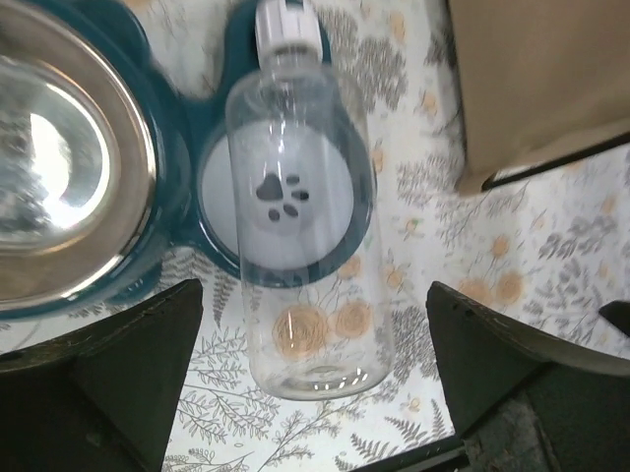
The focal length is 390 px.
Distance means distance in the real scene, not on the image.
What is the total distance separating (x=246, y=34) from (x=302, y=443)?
26.2 cm

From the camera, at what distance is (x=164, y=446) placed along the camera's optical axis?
0.377 ft

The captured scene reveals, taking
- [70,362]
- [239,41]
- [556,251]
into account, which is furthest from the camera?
[556,251]

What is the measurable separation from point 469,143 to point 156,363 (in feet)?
0.848

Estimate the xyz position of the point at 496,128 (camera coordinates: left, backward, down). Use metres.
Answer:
(-0.120, -0.254, -0.074)

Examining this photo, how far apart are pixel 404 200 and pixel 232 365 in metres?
0.166

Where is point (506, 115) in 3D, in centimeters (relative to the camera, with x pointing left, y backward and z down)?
(-12.2, -24.5, -8.0)

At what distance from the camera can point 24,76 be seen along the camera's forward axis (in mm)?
155

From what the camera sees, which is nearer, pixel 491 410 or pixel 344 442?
pixel 491 410

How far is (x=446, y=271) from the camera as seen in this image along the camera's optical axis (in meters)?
0.301

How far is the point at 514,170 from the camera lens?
298 mm

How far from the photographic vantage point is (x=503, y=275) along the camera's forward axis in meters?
0.322

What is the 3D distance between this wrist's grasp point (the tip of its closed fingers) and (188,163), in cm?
8.3

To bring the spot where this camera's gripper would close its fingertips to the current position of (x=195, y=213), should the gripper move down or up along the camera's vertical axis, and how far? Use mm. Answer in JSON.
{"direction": "up", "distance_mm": 33}

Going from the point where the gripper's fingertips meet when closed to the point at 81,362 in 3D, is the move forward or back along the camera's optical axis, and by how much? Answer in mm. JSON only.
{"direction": "back", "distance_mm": 76}

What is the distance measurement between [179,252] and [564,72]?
242 mm

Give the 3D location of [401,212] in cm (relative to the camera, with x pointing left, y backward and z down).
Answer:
(-6.2, -28.3, -2.0)

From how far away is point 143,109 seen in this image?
15.6cm

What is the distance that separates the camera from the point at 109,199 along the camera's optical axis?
17.0cm

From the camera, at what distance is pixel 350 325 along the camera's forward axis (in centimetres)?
27.5

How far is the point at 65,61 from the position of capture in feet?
0.496

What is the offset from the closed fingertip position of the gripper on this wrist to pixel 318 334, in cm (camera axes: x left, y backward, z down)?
(-0.3, -11.7, 4.7)

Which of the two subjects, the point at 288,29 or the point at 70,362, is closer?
the point at 70,362

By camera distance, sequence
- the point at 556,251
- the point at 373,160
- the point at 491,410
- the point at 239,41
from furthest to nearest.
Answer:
the point at 556,251 > the point at 373,160 > the point at 239,41 > the point at 491,410

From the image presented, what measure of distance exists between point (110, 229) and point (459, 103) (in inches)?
10.10

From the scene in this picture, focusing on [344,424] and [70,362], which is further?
[344,424]

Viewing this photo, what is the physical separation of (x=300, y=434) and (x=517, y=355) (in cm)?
22.4
